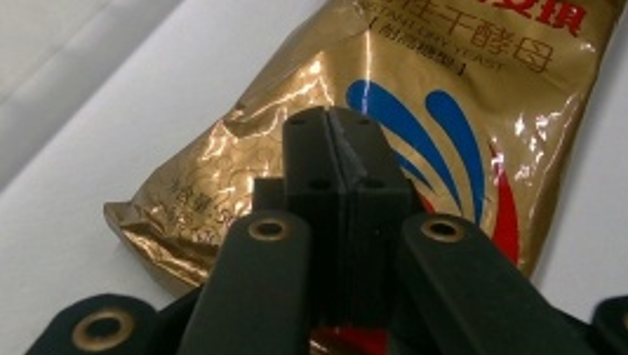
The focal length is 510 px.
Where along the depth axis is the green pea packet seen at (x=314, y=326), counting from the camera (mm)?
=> There isn't a green pea packet in this view.
Point to a gold packet, then give the depth in mm.
=> (x=450, y=83), 116 mm
